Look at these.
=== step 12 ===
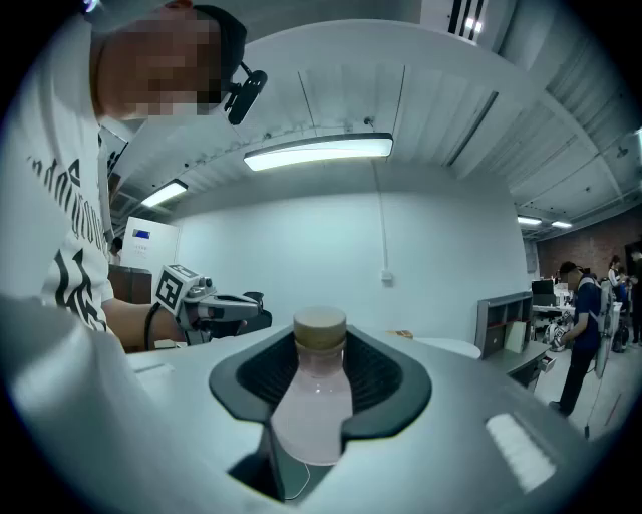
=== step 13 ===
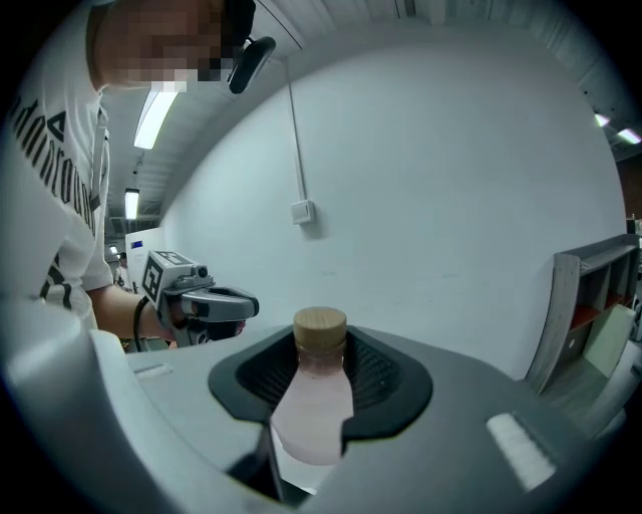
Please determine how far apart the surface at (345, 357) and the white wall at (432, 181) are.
2.0 feet

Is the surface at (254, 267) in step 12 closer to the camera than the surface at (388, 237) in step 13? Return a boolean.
false

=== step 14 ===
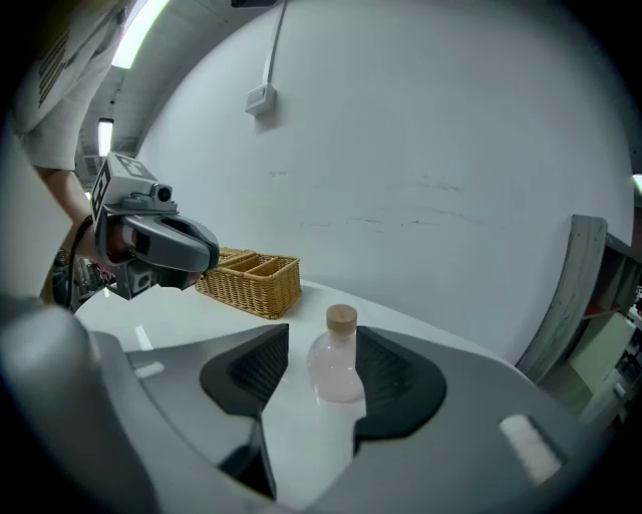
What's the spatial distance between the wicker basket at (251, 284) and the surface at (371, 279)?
1.0 feet

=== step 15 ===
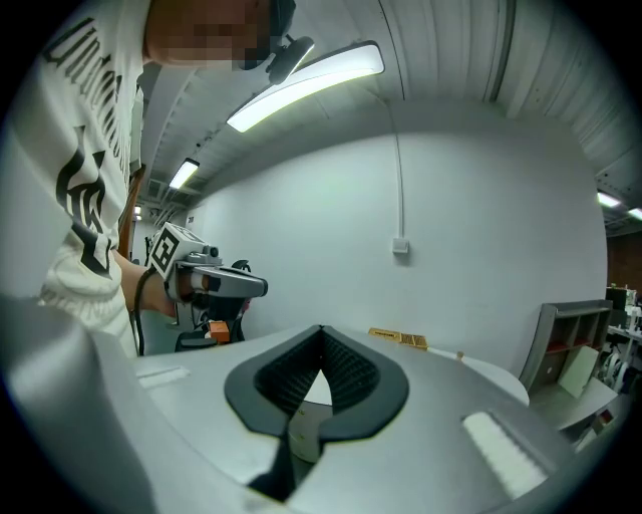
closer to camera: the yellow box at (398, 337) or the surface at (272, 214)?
the yellow box at (398, 337)

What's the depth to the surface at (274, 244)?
4.4 feet

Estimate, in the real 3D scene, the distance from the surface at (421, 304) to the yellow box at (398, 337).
0.8 feet

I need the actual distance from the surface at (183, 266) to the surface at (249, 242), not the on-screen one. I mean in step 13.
2.2 feet

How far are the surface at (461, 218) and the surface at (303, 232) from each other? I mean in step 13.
2.0 feet

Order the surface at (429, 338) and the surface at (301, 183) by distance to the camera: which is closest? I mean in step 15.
the surface at (429, 338)

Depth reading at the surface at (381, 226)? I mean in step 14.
1.2 feet

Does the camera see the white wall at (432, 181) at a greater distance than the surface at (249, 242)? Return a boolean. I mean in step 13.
false

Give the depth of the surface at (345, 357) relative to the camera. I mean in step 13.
0.3 feet

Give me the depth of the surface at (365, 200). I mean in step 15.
3.2 feet

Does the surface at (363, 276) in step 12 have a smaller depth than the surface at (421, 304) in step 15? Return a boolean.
false

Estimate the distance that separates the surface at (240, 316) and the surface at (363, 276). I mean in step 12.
4.1 feet

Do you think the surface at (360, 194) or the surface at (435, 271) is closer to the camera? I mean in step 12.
the surface at (435, 271)

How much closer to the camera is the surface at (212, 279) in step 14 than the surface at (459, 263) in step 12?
2.8 feet

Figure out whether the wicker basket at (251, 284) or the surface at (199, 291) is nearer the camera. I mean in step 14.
the wicker basket at (251, 284)

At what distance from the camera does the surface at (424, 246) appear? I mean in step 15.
2.6 feet

